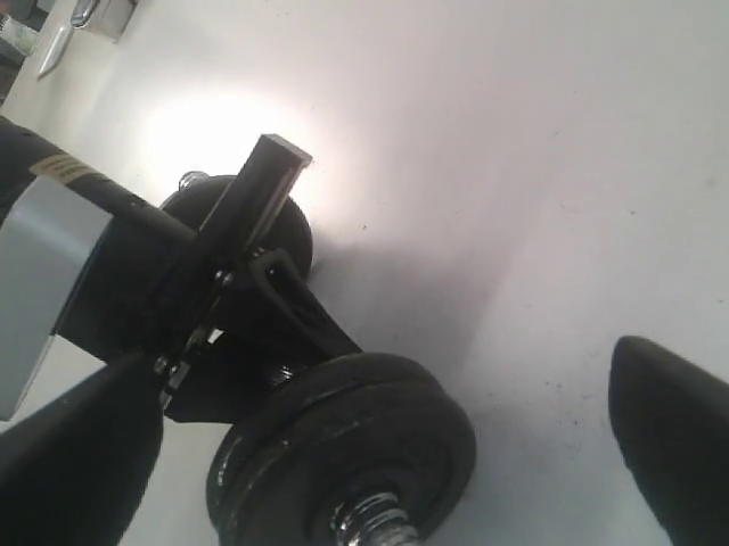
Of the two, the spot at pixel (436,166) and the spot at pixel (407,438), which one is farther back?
the spot at pixel (436,166)
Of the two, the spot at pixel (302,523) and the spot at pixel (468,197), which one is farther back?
the spot at pixel (468,197)
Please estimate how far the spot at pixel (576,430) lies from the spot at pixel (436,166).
0.145 m
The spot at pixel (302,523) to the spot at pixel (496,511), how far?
0.080 m
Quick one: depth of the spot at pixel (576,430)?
0.196 m
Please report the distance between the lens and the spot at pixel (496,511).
0.204 m
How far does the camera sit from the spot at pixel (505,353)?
0.225 m
